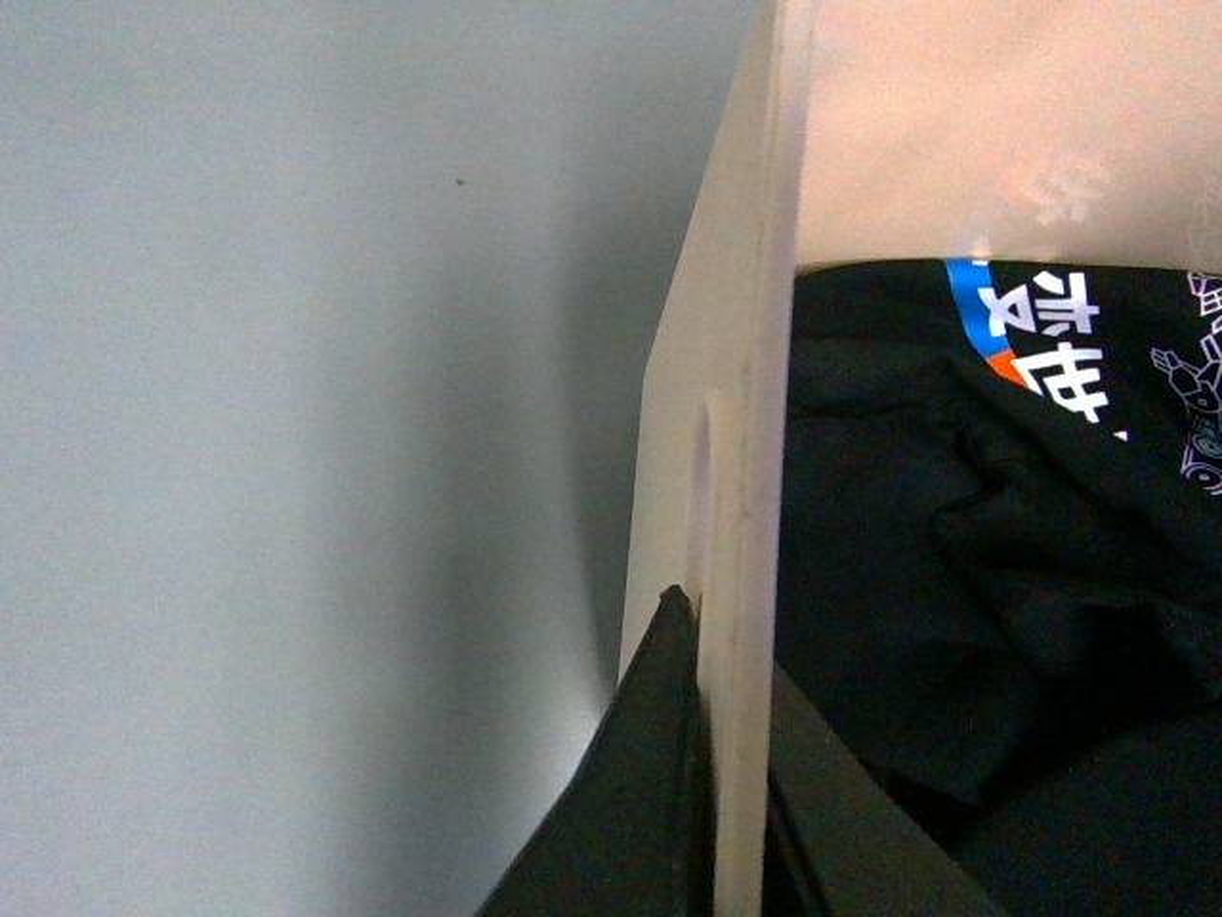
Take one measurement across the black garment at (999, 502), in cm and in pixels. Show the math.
True span ≈ 18.6 cm
Opposite edges: (999, 264), (999, 809)
Apparent span = 809 - 264 = 545 px
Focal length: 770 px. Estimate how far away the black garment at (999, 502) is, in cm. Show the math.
Distance = focal length * true span / apparent span = 770 * 18.6 / 545 = 26.3 cm
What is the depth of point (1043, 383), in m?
0.272
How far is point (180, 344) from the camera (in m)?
0.329
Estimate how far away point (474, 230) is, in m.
0.339
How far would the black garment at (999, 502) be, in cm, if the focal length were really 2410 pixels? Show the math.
Distance = focal length * true span / apparent span = 2410 * 18.6 / 545 = 82.2 cm
